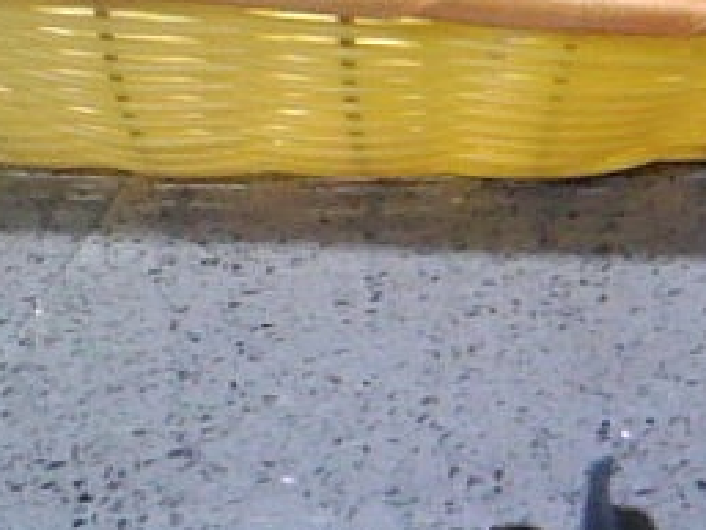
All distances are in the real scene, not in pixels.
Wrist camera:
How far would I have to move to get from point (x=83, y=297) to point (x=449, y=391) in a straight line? 80 mm
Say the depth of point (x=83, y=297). 277 mm
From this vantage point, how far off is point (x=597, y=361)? 241 mm
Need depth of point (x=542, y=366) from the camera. 241 mm
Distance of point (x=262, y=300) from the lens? 270 mm
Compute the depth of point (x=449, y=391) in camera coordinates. 239 mm
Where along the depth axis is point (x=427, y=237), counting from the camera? 283 mm
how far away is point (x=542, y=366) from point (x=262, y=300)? 60 mm
